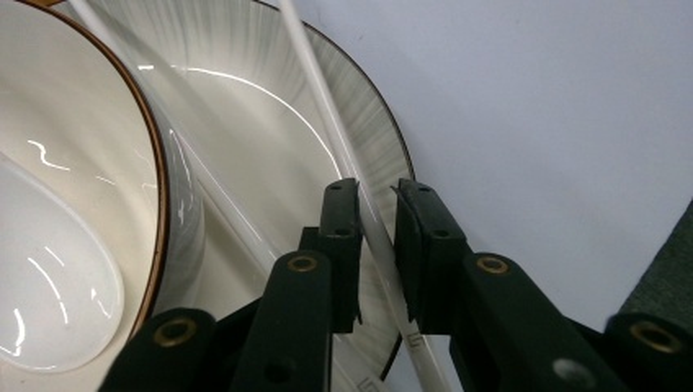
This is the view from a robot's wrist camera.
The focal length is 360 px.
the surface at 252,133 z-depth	13.6 cm
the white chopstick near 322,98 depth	11.9 cm
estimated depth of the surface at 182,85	14.2 cm
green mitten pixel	no green mitten visible
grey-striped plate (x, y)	371,123
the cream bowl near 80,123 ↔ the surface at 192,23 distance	5.9 cm
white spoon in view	yes
